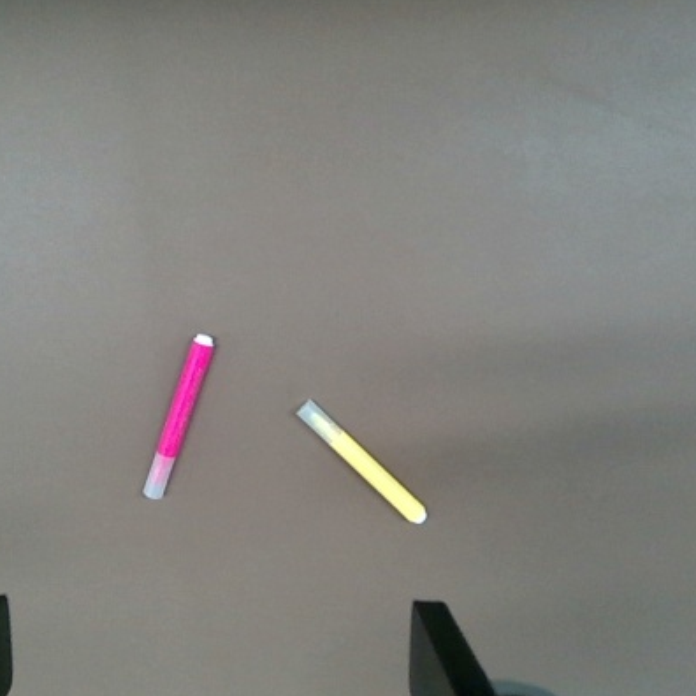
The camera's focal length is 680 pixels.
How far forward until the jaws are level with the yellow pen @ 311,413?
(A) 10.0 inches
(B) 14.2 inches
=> B
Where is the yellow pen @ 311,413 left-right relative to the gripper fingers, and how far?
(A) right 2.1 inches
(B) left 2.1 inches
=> A
